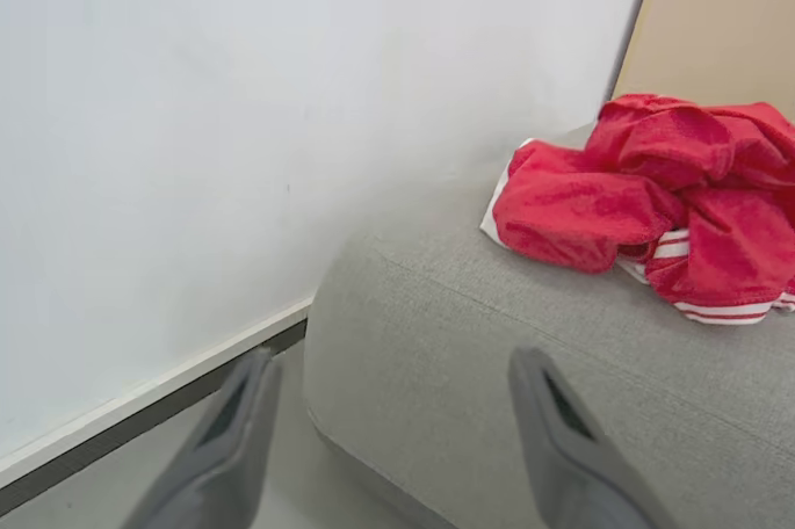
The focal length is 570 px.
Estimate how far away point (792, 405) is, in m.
0.391
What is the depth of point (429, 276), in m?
0.503
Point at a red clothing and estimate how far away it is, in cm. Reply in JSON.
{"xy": [699, 189], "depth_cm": 43.3}
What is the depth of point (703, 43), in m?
1.359
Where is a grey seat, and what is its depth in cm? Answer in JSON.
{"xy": [792, 427], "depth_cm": 38.2}
